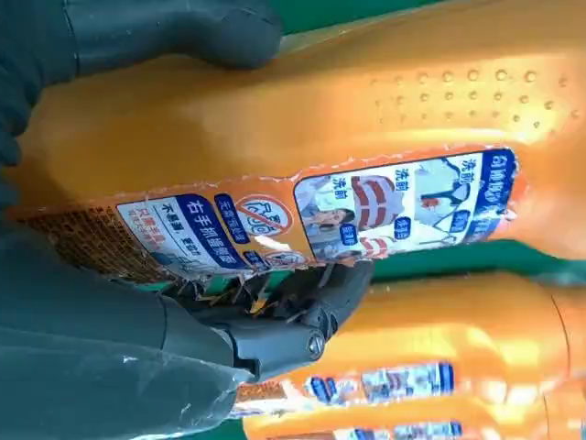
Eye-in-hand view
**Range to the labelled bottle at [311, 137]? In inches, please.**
I'd say 4.4 in.

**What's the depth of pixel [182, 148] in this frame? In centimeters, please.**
Maybe 11.6 cm.

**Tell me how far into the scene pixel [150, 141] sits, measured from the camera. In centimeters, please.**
11.6 cm or so.

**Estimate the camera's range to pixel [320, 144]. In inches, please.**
4.4 in from the camera.

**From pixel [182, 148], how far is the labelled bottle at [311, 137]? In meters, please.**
That's roughly 0.038 m.

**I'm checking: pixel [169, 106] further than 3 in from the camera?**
Yes

